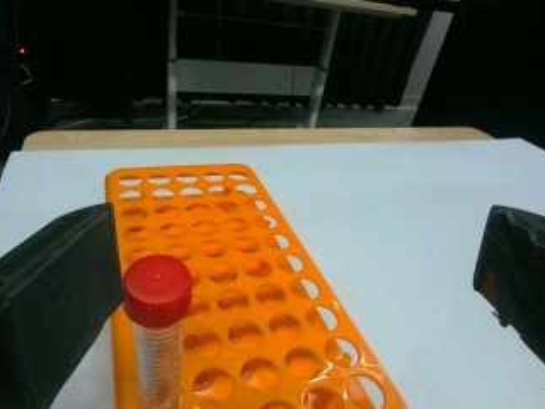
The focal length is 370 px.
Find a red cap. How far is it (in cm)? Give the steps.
Pixel: (157, 276)
Edge pixels: (158, 256), (158, 328)
Apparent size = 328 - 256 = 72 px
Real size: about 2.2 cm
Depth = focal length * real size / apparent size = 370 * 2.2 / 72 = 11.3 cm
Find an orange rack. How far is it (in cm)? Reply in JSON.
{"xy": [278, 353], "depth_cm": 18.3}
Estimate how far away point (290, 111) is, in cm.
240.5
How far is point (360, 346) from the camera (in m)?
0.19
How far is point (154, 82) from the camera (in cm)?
201.8
